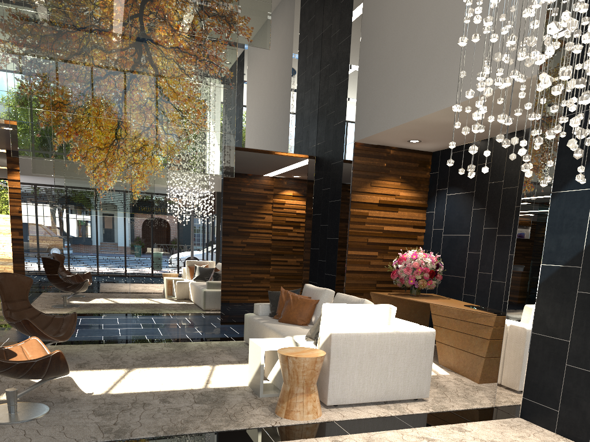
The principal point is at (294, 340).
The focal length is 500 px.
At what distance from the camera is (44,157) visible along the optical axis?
6.03m

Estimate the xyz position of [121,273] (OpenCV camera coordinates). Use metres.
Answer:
(-2.60, -1.01, 7.47)

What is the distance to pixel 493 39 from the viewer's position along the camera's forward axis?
2.13 meters

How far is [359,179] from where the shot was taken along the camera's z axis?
7049 millimetres

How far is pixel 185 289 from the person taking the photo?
7.85 metres

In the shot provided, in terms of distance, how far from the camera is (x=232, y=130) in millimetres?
6743

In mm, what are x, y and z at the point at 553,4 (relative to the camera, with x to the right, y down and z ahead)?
(1996, -2591, 3828)

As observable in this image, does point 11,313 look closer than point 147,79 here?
Yes

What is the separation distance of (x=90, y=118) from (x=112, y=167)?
60 cm

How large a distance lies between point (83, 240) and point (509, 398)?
19.8 feet

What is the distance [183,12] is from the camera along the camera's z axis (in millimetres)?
6257

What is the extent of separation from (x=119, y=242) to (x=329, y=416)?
4875mm

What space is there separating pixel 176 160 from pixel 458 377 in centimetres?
451

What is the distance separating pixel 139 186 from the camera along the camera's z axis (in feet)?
21.2

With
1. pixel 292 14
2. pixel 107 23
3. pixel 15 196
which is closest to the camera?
pixel 107 23

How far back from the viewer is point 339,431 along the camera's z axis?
373cm

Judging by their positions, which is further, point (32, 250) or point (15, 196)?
point (15, 196)

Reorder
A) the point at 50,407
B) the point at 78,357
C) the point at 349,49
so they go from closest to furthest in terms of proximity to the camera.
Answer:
the point at 50,407, the point at 78,357, the point at 349,49

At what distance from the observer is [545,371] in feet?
13.0

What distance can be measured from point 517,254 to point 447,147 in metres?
3.36

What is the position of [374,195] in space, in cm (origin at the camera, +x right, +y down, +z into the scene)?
(115, -209, 718)

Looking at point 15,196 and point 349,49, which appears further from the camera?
point 15,196

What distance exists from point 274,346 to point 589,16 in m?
3.41
